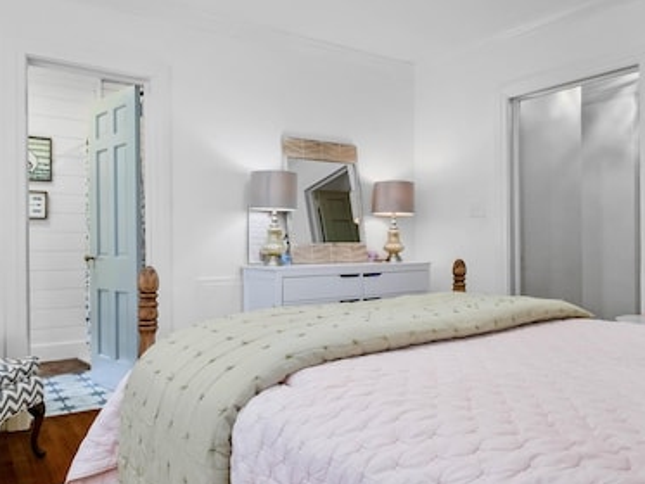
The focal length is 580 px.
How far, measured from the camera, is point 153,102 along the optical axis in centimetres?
335

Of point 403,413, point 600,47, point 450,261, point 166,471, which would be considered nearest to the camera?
point 403,413

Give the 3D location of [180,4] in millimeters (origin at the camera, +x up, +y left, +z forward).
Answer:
(1420, 848, 3339)

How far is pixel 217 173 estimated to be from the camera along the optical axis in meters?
3.61

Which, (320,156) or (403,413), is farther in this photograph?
(320,156)

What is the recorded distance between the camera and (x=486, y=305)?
1962mm

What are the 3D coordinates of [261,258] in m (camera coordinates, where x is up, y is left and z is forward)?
(-0.10, 0.40, 3.73)

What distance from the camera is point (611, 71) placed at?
3481 millimetres

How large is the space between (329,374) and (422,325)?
1.45 ft

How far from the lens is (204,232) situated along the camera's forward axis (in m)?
3.56

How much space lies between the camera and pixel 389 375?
1.22 metres

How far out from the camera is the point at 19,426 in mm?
2864

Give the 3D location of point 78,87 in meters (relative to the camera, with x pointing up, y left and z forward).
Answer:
(1.31, 2.06, 4.68)

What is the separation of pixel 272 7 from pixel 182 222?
1407mm

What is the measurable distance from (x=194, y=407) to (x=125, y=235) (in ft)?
8.58

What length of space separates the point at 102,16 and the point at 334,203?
1.96 meters

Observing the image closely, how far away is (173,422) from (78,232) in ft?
12.7

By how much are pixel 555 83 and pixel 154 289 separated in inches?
112

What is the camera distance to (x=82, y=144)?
4692mm

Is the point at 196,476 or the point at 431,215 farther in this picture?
the point at 431,215

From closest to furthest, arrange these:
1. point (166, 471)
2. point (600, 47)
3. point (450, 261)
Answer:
point (166, 471), point (600, 47), point (450, 261)

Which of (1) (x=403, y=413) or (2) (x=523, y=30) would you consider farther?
(2) (x=523, y=30)

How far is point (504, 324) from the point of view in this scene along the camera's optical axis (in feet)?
5.94
